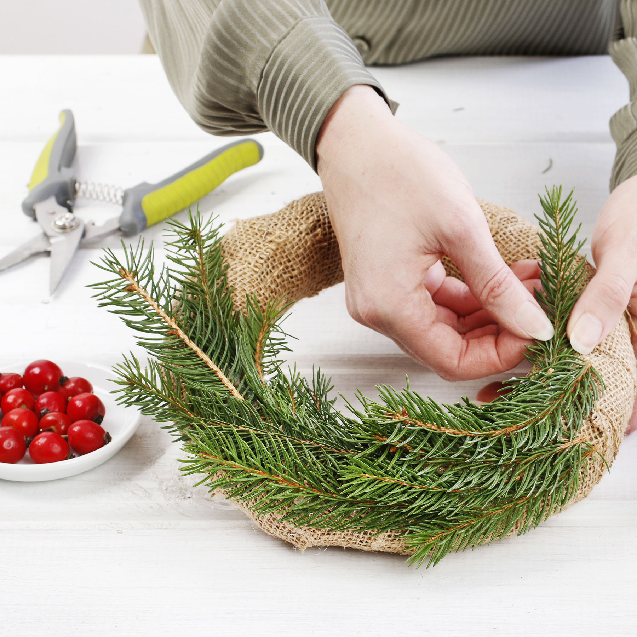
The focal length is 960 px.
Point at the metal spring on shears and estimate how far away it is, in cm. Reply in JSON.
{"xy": [99, 192], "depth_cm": 57.4}
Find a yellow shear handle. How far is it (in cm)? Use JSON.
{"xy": [199, 181], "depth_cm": 56.0}
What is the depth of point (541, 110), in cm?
65.1
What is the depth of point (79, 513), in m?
0.395
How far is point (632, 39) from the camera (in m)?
0.552
